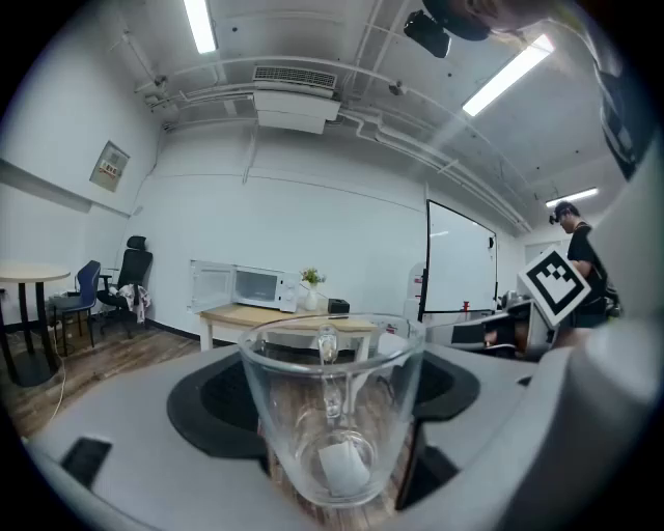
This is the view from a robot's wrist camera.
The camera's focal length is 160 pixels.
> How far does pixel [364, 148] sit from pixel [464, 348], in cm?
278.0 centimetres.
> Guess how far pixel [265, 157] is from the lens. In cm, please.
182.7 centimetres.
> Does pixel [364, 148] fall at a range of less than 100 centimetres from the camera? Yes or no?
No.
